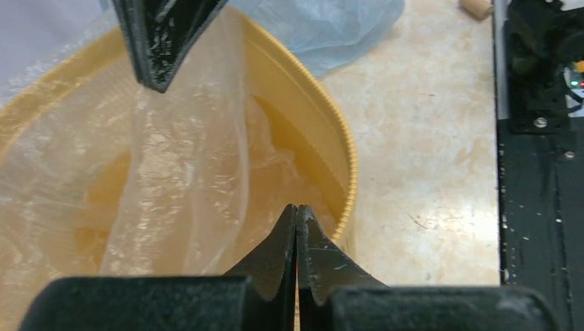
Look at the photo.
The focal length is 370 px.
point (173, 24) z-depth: 18.9 centimeters
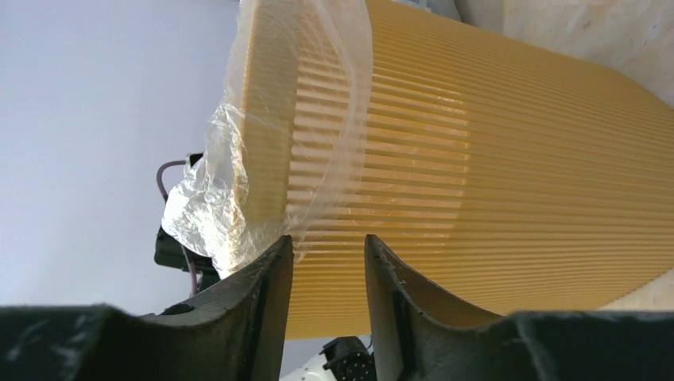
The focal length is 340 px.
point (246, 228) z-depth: 13.6 centimeters
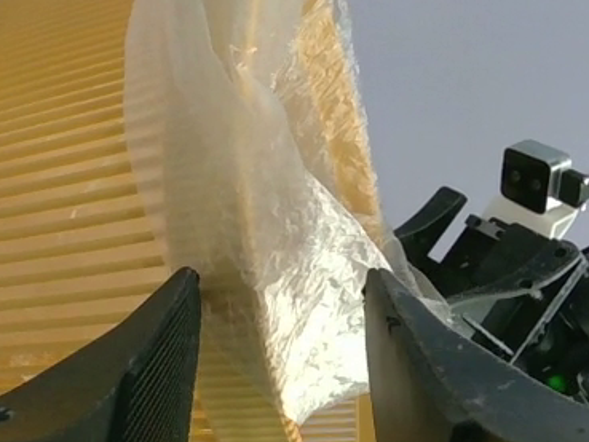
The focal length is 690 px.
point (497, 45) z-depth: 87.5 centimeters
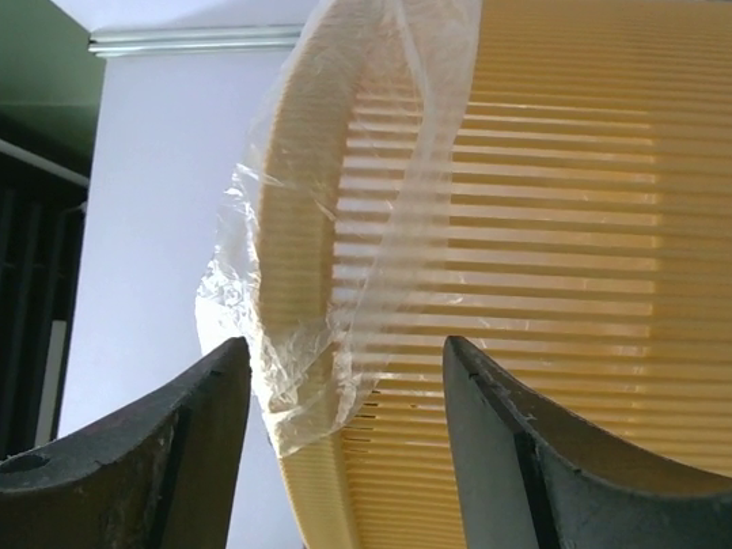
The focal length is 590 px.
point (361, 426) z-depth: 17.6 centimeters
